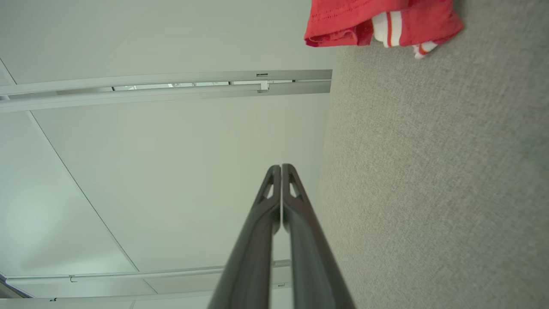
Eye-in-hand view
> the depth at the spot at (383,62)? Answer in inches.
8.1
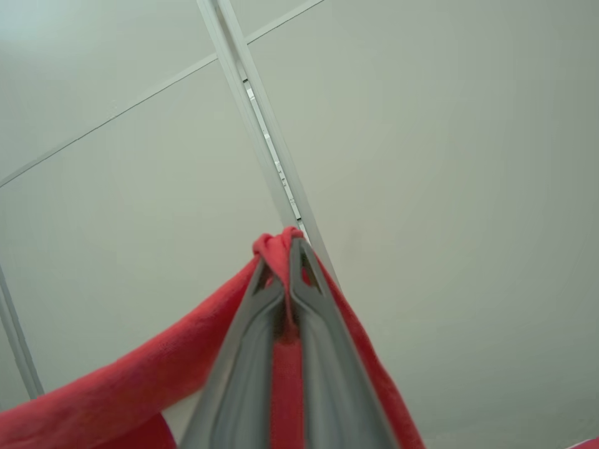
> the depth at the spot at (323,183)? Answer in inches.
29.6
